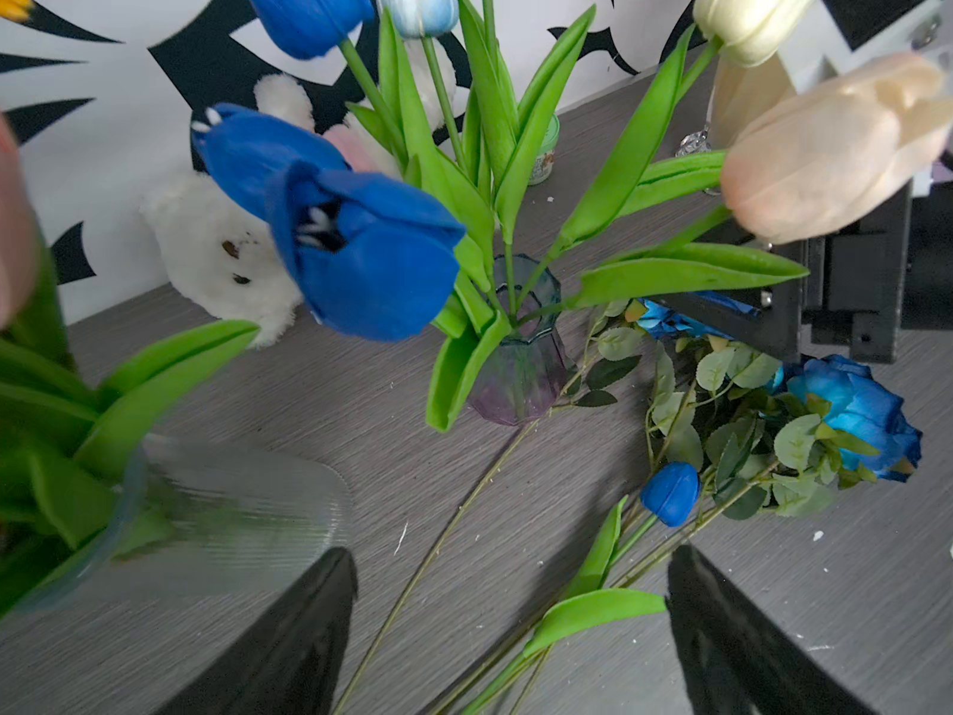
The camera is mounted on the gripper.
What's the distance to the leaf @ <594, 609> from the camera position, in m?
Somewhere near 0.270 m.
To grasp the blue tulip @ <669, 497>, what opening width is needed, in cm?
Looks like 4.3 cm.
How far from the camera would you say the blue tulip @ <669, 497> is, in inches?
Roughly 11.3 in from the viewpoint.
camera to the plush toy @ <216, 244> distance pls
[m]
0.313 m, roughly.
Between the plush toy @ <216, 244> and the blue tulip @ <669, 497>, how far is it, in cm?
Roughly 38.8 cm.
